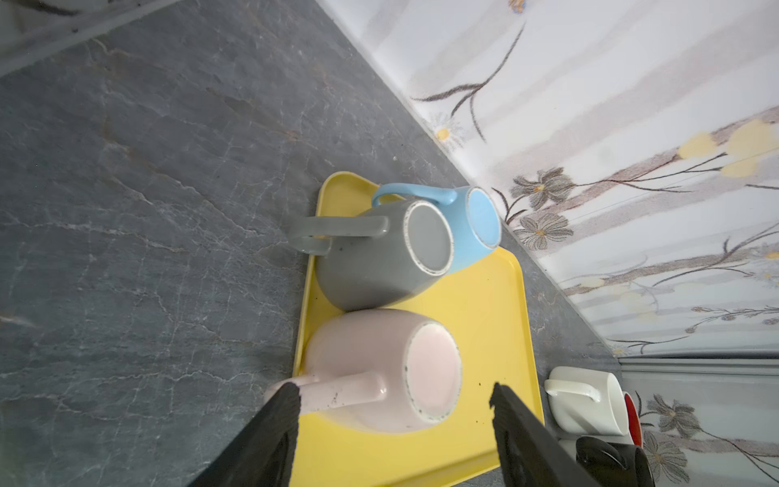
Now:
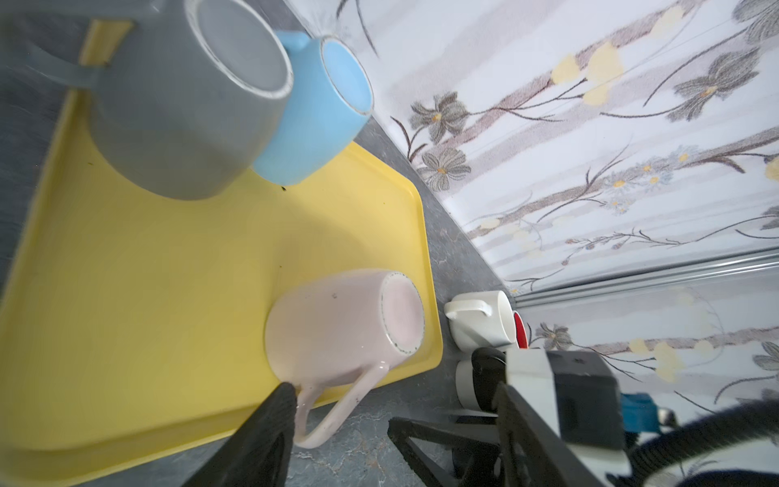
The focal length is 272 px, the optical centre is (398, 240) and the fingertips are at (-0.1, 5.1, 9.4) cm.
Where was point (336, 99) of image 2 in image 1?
[478, 245]
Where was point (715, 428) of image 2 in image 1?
out of view
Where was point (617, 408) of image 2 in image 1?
out of view
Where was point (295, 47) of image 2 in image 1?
[446, 202]
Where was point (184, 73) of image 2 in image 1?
[396, 269]
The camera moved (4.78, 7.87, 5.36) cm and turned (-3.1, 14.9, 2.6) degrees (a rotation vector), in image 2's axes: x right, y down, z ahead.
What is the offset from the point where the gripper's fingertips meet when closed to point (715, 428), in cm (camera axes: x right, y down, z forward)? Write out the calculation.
In image 1: out of view, so can't triangulate
Depth by eye ≈ 10.8 cm
Right of the camera ≈ 12.6 cm
Down from the camera ≈ 7.0 cm
From the fingertips = (right, down, depth) - fingertips = (12.6, 7.0, 10.8) - (-0.1, 5.1, 9.4) = (12.7, 1.9, 1.4) cm
Would the fingertips close on that exact spot? no
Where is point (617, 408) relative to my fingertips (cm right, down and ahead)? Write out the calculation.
In image 1: out of view, so can't triangulate
Depth by eye ≈ 11.3 cm
Right of the camera ≈ 9.1 cm
Down from the camera ≈ 6.5 cm
From the fingertips = (right, down, depth) - fingertips = (9.1, 6.5, 11.3) - (-0.1, 5.1, 9.4) = (9.2, 1.4, 1.9) cm
Would the fingertips close on that exact spot? no
